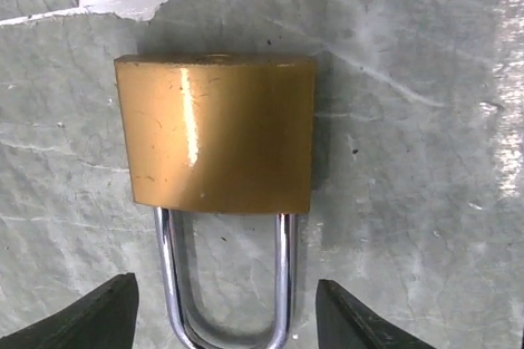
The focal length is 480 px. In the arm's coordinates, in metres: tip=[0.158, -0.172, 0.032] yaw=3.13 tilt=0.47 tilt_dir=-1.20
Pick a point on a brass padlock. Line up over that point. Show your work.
Brass padlock: at (216, 109)
Where the gripper would land: (243, 248)
Offset right in the picture: about -0.004 m
Offset up in the picture: about 0.053 m
Picture right, in the arm's axes = (cos(yaw), sin(yaw)) = (cos(3.13), sin(3.13)) = (-1.000, 0.012)
Picture up, in the arm's axes = (-sin(yaw), cos(yaw)) = (-0.012, -1.000)
Move = offset right * picture right + offset up * picture up = -0.004 * (-1.000, 0.012) + 0.053 * (-0.012, -1.000) = (0.003, -0.053) m
Target = tip + move = (0.158, -0.172) + (0.003, -0.053) = (0.161, -0.225) m
Distance to move = sqrt(0.003^2 + (-0.053)^2) = 0.053 m
Lined up to begin with (within 0.02 m)? 0.053 >= 0.02, so no
